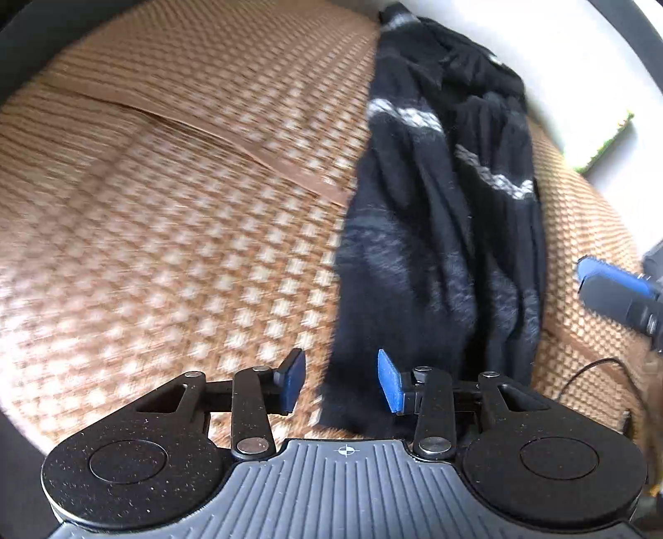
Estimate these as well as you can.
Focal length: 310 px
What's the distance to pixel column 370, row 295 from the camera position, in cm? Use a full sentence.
The z-distance from the camera to pixel column 370, row 295 is 19.2 cm.
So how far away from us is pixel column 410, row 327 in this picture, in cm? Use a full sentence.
Measured from the camera, pixel column 410, row 327 is 19.0 cm away.
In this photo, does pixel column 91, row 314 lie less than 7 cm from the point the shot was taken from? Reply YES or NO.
NO.
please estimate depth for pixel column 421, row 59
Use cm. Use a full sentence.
Seen from the camera, pixel column 421, row 59 lies at a depth of 30.1 cm.
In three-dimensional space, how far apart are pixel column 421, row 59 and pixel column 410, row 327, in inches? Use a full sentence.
The direct distance between pixel column 421, row 59 and pixel column 410, row 327 works out to 12.9 in.
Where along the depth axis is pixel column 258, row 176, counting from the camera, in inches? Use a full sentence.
From where the picture was taken, pixel column 258, row 176 is about 8.2 in away.
